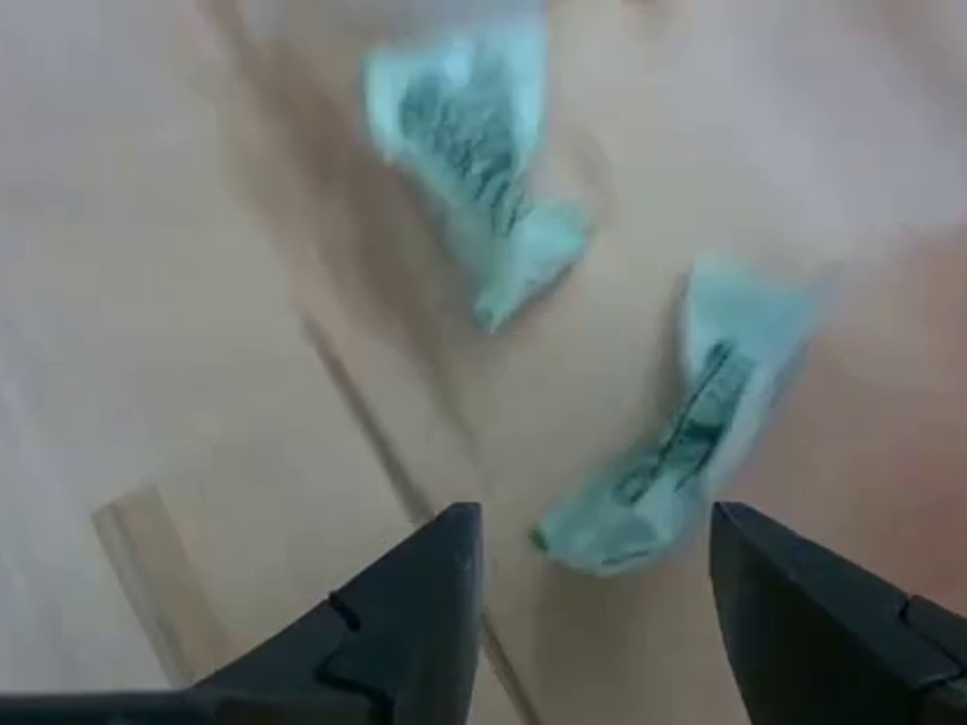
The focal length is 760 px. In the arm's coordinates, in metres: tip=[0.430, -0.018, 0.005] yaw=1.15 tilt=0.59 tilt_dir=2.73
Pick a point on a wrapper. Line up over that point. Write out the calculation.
Wrapper: pixel (663, 465)
Going straight down, the gripper lands at: (613, 543)
Gap right in the picture ≈ 0.008 m
Gap up in the picture ≈ 0.011 m
Picture right, in the arm's axes = (cos(yaw), sin(yaw)) = (cos(1.15), sin(1.15)) = (0.408, 0.913)
Picture up, in the arm's axes = (-sin(yaw), cos(yaw)) = (-0.913, 0.408)
Move = gap right × picture right + gap up × picture up = 0.008 × (0.408, 0.913) + 0.011 × (-0.913, 0.408) = (-0.007, 0.012) m
Target = tip + move = (0.430, -0.018) + (-0.007, 0.012) = (0.423, -0.006) m
Length of the move = √((-0.007)² + 0.012²) = 0.014 m
Already lined up (within 0.02 m)? 0.014 < 0.02, so yes
